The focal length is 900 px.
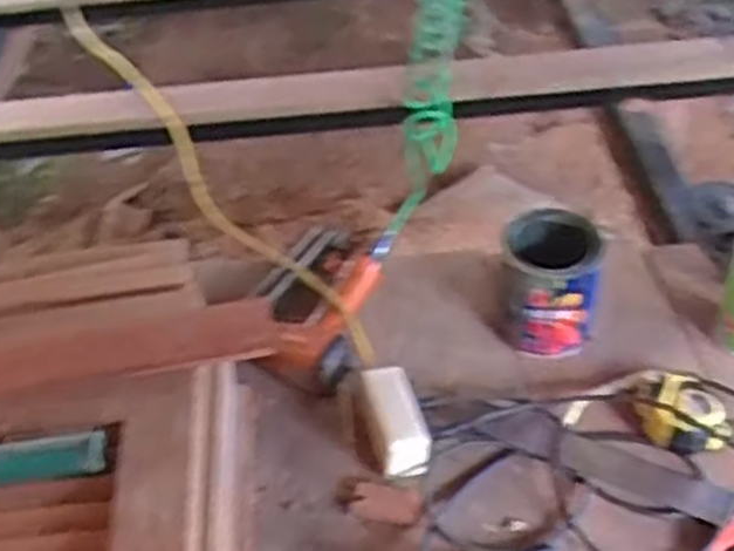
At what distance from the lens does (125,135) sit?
4.820 feet

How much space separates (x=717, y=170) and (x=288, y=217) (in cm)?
133.7

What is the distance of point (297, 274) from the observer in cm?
104.1

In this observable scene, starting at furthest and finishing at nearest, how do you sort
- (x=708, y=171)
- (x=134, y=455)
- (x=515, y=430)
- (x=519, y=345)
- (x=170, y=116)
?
(x=708, y=171)
(x=170, y=116)
(x=519, y=345)
(x=515, y=430)
(x=134, y=455)

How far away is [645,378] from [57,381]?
585 millimetres

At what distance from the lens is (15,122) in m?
1.42

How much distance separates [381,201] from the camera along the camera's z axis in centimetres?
280.5

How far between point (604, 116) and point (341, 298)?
747 mm

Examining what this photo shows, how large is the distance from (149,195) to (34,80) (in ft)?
1.82

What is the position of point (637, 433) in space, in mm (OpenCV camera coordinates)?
(266, 155, 907)

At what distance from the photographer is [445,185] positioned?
264.2cm

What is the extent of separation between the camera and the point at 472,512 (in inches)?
33.82

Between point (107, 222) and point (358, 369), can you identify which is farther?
point (107, 222)

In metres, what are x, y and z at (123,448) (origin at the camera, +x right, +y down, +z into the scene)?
(-0.198, 0.141, 0.729)

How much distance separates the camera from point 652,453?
0.89 meters

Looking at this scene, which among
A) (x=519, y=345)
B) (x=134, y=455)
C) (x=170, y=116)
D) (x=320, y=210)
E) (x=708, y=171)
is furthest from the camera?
(x=708, y=171)

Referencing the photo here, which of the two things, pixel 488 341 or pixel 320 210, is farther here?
pixel 320 210

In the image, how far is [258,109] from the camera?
153.6 centimetres

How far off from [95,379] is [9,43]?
4.162ft

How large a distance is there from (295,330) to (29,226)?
5.440 ft

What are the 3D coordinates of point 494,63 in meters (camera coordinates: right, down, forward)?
(0.191, -0.318, 1.371)

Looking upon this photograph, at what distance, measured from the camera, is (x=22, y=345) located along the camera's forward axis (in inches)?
30.85

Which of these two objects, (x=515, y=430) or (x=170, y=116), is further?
(x=170, y=116)
